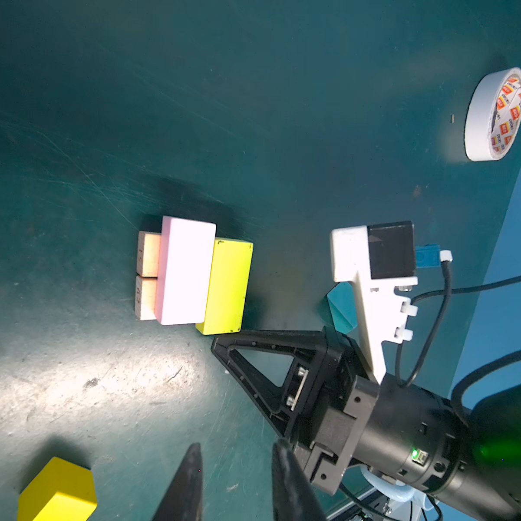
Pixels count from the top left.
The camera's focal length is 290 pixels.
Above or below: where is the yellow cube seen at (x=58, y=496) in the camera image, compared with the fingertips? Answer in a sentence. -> In the camera image, the yellow cube seen at (x=58, y=496) is below the fingertips.
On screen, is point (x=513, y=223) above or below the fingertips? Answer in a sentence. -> Point (x=513, y=223) appears above the fingertips in the 2D image.
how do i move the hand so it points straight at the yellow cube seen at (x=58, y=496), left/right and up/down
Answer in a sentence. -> Adjust 10.2 centimetres to the left and 8.8 centimetres down.
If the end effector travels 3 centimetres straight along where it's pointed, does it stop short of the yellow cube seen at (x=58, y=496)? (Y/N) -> Y
